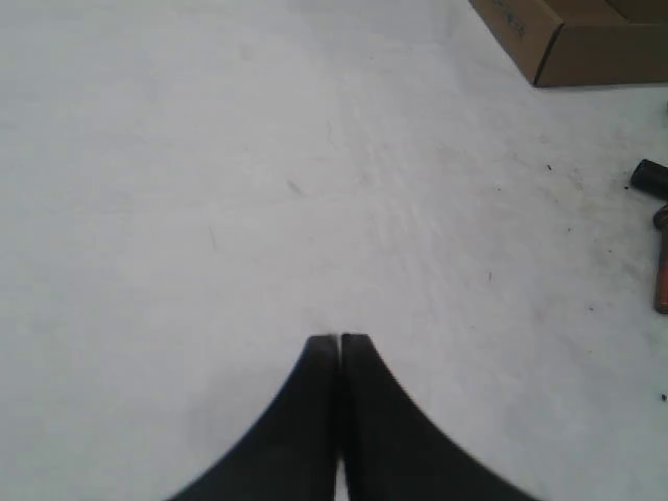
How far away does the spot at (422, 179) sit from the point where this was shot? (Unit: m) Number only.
0.33
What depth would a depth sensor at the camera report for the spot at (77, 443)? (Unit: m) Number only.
0.21
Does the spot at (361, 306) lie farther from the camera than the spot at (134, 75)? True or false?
False
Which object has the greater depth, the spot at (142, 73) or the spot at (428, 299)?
spot at (142, 73)
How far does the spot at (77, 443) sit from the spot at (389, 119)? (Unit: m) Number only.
0.27
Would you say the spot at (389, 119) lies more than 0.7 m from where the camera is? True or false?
False
